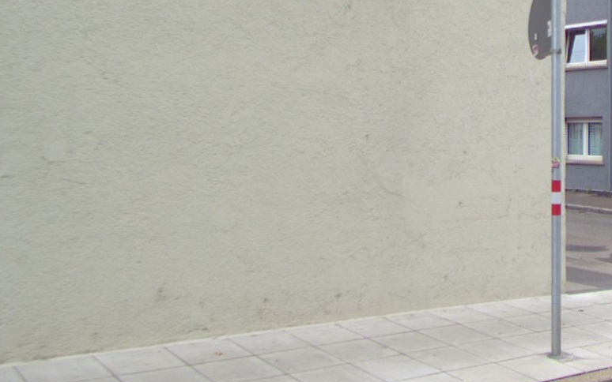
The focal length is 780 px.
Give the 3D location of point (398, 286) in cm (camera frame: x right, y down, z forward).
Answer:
(87, 86, 734)

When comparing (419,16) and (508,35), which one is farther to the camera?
(508,35)

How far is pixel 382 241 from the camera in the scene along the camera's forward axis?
23.7ft

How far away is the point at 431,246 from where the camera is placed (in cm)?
751

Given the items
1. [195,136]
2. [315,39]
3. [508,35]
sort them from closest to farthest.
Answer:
1. [195,136]
2. [315,39]
3. [508,35]

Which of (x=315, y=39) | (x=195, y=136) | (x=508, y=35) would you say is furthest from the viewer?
(x=508, y=35)

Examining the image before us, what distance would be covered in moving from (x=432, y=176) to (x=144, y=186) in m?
2.73

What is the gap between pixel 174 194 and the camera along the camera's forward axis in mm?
6278

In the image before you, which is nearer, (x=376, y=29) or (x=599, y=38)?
(x=376, y=29)

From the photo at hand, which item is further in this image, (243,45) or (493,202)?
(493,202)

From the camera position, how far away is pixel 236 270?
257 inches

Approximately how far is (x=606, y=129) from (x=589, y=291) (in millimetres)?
13799

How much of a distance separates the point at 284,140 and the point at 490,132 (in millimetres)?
2350

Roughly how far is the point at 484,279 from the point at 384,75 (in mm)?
2334

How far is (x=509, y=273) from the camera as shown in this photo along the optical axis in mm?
8044

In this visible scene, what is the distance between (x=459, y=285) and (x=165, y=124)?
3.29 metres

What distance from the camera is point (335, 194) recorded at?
6.96 meters

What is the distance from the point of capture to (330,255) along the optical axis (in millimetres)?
6995

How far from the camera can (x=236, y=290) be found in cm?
657

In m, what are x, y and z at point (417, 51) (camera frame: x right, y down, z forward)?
(1.06, -1.27, 7.30)

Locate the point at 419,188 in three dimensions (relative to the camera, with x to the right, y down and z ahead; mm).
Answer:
(1090, -27, 7413)

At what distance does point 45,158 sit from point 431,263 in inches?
139

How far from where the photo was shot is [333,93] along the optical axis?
6888mm
